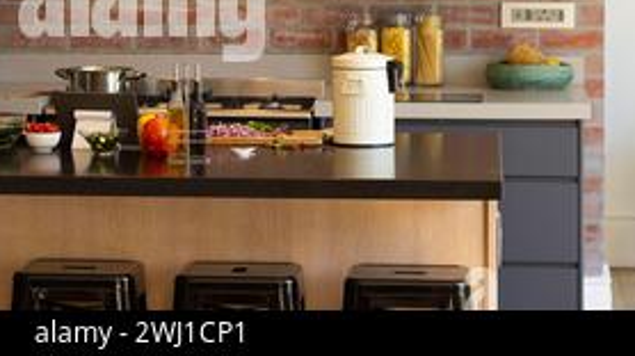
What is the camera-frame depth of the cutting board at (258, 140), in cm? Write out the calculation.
Edge pixels: (206, 143), (325, 137)
True span across the line of sight ≈ 32.4 cm
Span in the image = √((325 - 206)² + (143 - 137)²) = 119 px
Focal length ≈ 1940 px
Distance from the camera = focal length × true span / span in the image = 1940 × 32.4 / 119 = 528.2 cm
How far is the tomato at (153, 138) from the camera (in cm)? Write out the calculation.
Edge pixels: (155, 114), (155, 156)
True span across the line of sight ≈ 11.1 cm
Span in the image = 156 - 114 = 42 px
Distance from the camera = focal length × true span / span in the image = 1940 × 11.1 / 42 = 512.7 cm
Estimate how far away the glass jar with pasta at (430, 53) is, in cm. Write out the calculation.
Edge pixels: (429, 12), (428, 86)
True span across the line of sight ≈ 27.6 cm
Span in the image = √((429 - 428)² + (86 - 12)²) = 74 px
Distance from the camera = focal length × true span / span in the image = 1940 × 27.6 / 74 = 723.6 cm
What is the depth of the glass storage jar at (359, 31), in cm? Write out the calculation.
Edge pixels: (364, 9), (364, 51)
True span across the line of sight ≈ 15.4 cm
Span in the image = 51 - 9 = 42 px
Distance from the camera = focal length × true span / span in the image = 1940 × 15.4 / 42 = 711.3 cm
